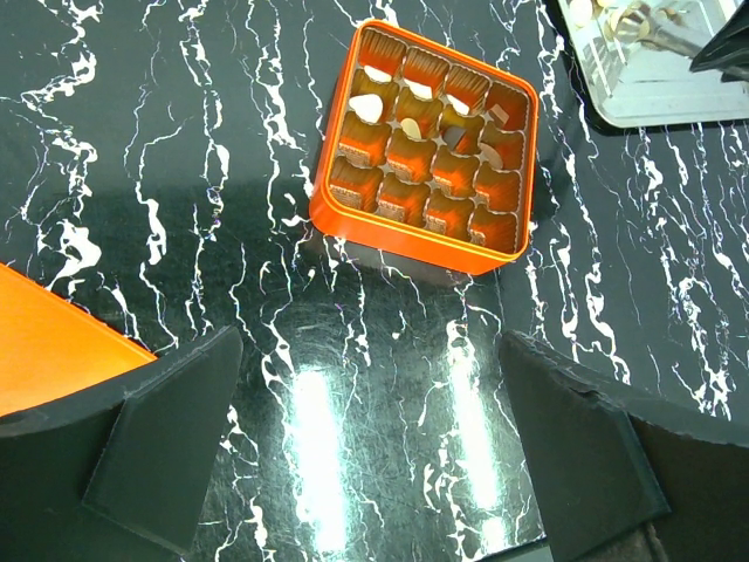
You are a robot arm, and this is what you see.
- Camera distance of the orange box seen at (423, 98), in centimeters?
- ~41.5 centimeters
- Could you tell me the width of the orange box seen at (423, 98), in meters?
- ~0.187 meters
